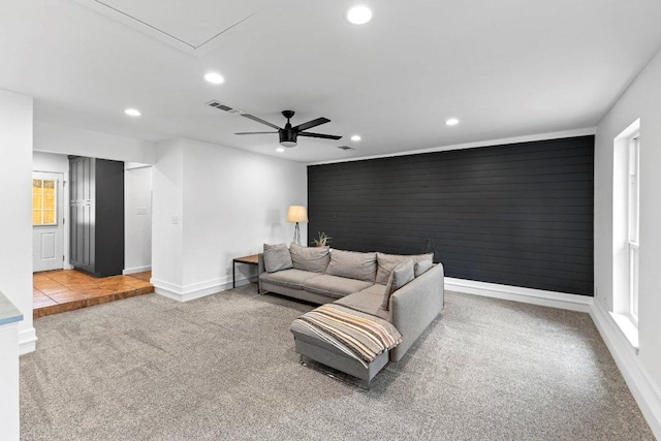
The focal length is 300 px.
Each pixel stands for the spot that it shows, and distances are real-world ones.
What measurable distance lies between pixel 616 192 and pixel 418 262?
2.19 metres

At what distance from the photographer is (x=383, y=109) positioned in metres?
3.47

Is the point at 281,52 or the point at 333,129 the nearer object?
the point at 281,52

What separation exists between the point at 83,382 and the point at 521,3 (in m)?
4.16

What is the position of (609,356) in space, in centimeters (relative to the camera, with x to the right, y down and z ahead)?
(276, 135, 293)

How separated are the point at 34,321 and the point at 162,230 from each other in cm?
193

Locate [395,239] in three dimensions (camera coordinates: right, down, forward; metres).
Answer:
(1.30, 0.37, 5.97)

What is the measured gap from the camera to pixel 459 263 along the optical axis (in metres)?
5.24

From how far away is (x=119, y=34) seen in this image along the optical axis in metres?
1.96

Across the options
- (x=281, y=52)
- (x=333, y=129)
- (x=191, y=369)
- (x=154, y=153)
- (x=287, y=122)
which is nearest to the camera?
(x=281, y=52)

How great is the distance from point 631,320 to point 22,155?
252 inches

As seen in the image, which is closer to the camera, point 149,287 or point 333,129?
point 333,129

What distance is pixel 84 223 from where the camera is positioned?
6062mm

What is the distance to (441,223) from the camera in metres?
5.42

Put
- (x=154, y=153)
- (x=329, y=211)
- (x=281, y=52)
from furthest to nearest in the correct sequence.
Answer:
(x=329, y=211) → (x=154, y=153) → (x=281, y=52)

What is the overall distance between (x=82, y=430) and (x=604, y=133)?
228 inches

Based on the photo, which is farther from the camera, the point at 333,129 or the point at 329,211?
the point at 329,211

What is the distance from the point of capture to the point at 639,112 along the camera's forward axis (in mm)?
2480

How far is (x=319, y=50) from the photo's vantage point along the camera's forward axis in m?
2.17

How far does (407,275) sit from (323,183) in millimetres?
4185

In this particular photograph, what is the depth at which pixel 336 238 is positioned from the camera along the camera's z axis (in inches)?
269

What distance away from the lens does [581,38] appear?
201cm

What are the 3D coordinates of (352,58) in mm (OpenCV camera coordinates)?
(171, -1251, 2285)
